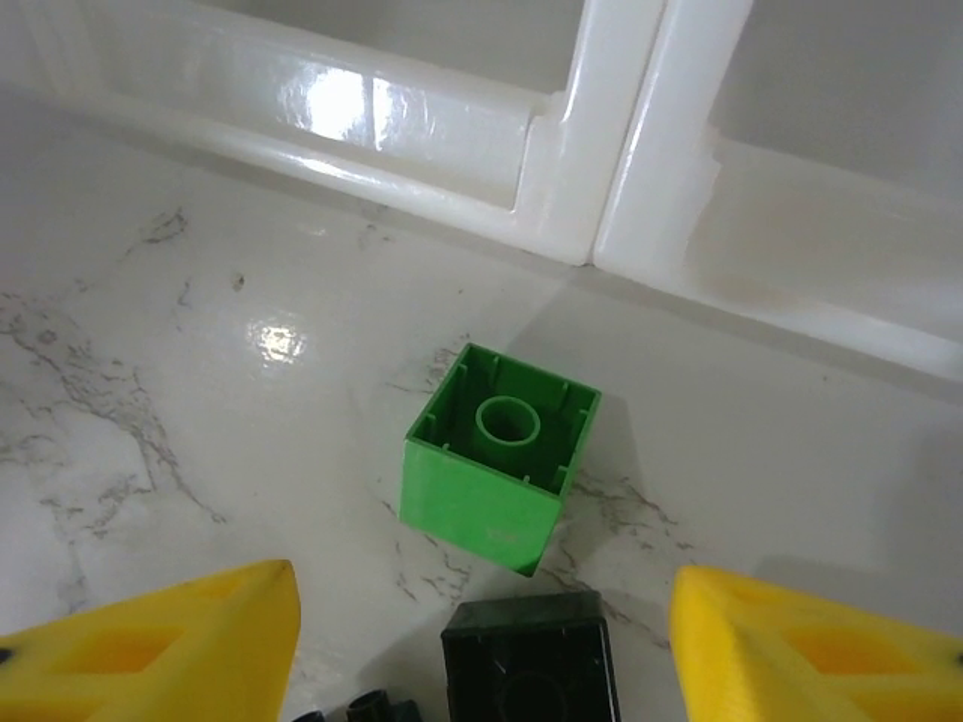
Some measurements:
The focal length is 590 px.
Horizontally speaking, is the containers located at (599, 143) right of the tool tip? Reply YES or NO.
YES
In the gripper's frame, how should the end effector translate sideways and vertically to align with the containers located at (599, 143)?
right 18 millimetres / up 65 millimetres
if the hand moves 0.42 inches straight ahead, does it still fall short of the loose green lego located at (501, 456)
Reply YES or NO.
YES
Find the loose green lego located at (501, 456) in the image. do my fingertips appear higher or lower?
lower
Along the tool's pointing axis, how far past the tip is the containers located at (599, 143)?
32 millimetres
